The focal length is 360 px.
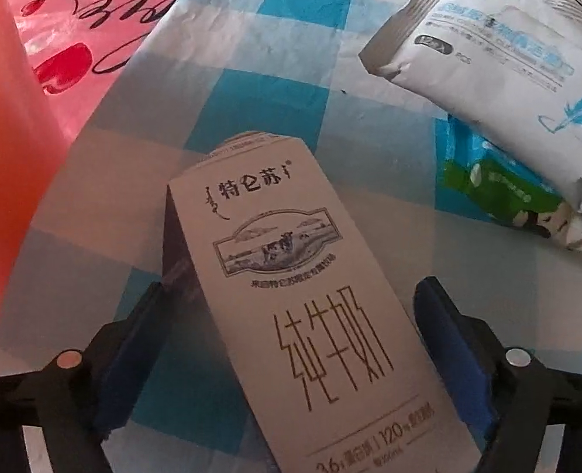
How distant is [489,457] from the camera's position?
0.05 metres

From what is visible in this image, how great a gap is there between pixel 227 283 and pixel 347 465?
0.201 feet

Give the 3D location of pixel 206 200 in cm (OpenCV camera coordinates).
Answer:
(-2.7, -1.2, 11.5)

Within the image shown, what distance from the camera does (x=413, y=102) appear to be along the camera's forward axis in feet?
0.56

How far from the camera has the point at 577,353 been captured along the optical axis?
12.3cm

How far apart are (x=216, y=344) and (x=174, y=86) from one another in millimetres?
124

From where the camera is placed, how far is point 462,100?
0.402ft

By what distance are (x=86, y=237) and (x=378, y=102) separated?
15.0cm

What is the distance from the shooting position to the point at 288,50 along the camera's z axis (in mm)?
179

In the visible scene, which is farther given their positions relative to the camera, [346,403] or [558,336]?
[558,336]

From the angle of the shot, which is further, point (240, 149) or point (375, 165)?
point (375, 165)

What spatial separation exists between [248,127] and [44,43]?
0.38 meters

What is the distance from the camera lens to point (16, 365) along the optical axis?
0.11m

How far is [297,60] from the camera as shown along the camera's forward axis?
0.18 metres

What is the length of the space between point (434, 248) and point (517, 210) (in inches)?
1.65

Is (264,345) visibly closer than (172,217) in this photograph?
Yes

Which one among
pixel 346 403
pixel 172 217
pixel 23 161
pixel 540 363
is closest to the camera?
pixel 540 363

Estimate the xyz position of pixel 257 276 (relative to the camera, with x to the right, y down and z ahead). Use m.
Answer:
(-0.010, 0.012, 0.104)

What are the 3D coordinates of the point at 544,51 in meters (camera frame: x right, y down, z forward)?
(0.110, -0.075, 0.110)

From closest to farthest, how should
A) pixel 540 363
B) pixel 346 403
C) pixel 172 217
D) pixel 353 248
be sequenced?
pixel 540 363 → pixel 346 403 → pixel 353 248 → pixel 172 217

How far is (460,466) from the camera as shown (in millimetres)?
79

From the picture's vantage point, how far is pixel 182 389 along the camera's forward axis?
11.2 cm

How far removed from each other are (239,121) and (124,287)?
88 millimetres
